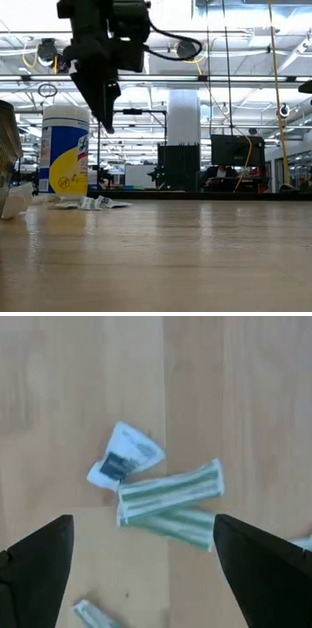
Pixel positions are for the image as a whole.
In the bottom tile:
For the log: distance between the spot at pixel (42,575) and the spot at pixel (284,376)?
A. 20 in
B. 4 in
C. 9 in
C
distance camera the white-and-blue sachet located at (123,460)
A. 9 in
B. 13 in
A
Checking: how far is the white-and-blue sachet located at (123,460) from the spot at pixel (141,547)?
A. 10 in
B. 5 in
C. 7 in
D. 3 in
D
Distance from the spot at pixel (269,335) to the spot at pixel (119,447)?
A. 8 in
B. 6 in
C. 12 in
B
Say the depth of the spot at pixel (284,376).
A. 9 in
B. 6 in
A
